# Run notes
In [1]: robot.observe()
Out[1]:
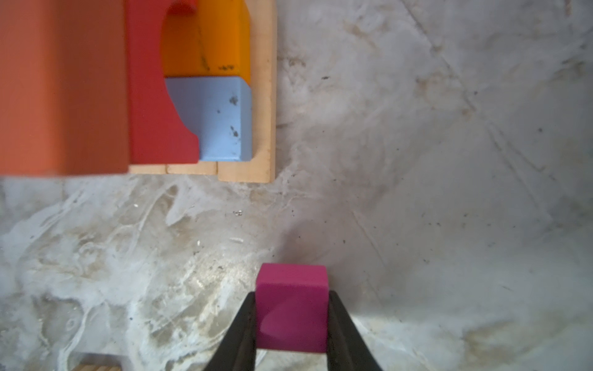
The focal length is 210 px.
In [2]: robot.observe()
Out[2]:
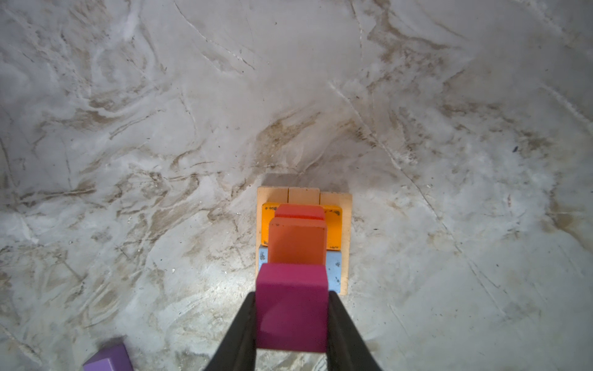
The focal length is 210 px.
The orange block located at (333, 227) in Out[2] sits 147 mm from the camera.
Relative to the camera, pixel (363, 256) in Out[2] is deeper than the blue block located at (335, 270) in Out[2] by 27 mm.
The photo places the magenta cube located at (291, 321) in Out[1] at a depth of 85 mm.
